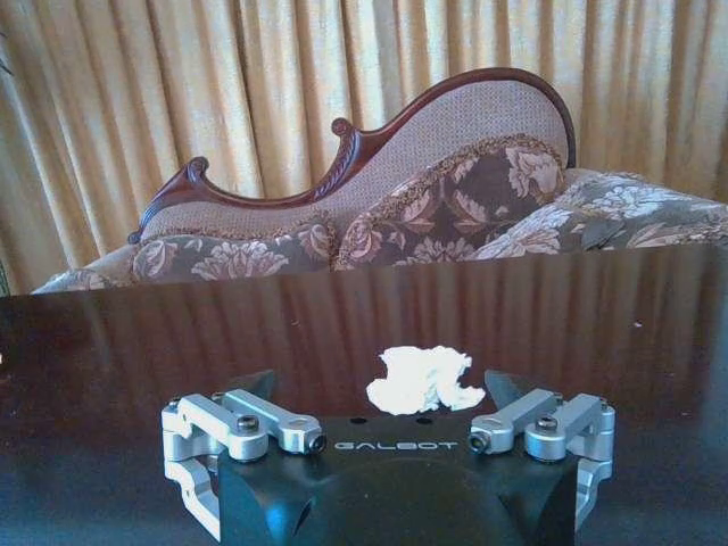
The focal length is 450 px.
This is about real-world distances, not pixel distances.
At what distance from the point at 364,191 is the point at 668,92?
143.8 cm

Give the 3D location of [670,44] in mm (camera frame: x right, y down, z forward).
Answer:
(1308, -971, 1859)

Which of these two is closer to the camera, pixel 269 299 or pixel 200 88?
pixel 269 299

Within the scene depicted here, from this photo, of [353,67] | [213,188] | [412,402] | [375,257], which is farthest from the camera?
[353,67]

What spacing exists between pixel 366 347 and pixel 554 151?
1.260 meters

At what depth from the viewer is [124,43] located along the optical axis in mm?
2038

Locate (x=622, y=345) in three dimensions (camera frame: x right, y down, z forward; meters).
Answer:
(0.187, 0.049, 0.313)

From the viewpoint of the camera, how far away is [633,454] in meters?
0.222

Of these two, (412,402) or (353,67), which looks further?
(353,67)

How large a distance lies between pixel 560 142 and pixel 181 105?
1.696 meters

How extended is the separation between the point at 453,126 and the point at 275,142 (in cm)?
99.2

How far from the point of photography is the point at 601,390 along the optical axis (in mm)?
269

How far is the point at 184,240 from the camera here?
1510 mm

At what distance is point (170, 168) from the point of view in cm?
220.6

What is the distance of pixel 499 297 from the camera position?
40.5 cm

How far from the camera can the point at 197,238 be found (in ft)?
5.001

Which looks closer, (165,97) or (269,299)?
(269,299)

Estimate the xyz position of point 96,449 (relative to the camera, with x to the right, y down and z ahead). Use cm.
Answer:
(-15.9, 10.5, 26.6)

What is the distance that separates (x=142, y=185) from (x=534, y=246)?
6.508 ft

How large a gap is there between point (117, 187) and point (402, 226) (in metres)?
1.667

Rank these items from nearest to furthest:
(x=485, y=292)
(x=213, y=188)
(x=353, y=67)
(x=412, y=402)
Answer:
(x=412, y=402) < (x=485, y=292) < (x=213, y=188) < (x=353, y=67)

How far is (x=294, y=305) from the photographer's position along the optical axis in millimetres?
436

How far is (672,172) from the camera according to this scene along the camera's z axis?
2.095 m
